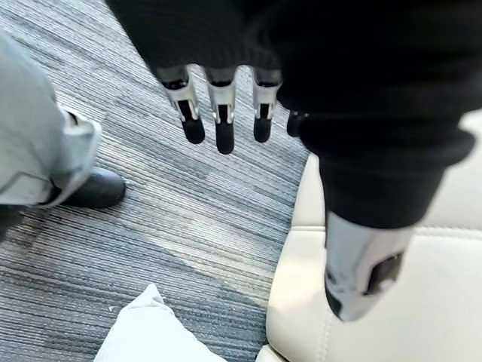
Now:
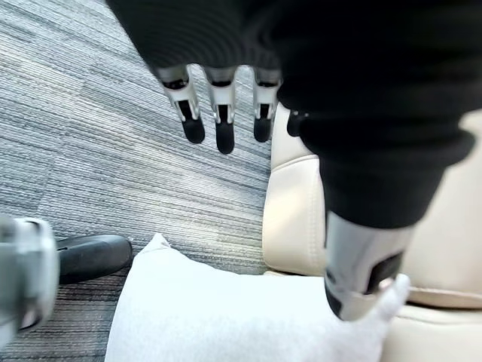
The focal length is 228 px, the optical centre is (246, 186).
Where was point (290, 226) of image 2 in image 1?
[300, 312]
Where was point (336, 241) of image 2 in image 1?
on the gripper
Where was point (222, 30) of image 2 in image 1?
on the gripper
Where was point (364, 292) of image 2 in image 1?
on the gripper
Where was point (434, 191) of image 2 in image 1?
on the gripper
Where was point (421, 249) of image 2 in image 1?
out of view
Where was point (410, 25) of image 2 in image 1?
on the gripper
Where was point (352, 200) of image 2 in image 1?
on the gripper
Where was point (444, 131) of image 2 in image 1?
on the gripper
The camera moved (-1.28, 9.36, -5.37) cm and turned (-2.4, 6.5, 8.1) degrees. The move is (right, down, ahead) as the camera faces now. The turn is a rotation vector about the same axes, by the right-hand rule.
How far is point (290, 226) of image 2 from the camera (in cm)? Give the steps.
Same point in image 1: (300, 312)
Lens distortion: small
With the camera's turn undone = (300, 312) rotated by (2.4, -6.5, -8.1) degrees = (288, 290)
Disparity in y = 290 − 226 = 64 px
Pixels from centre = 290 − 186 = 104 px
Depth = (focal length × move down − pixels from centre × move ahead) ÷ disparity = (228 × 9.36 − 104 × (-5.37)) ÷ 64 = (2134.08 − (-558.48)) ÷ 64 = 2692.56 ÷ 64 = 42.1 cm
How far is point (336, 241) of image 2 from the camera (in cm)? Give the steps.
Same point in image 1: it moves with the camera, so can't triangulate
Depth ≈ 7.5 cm
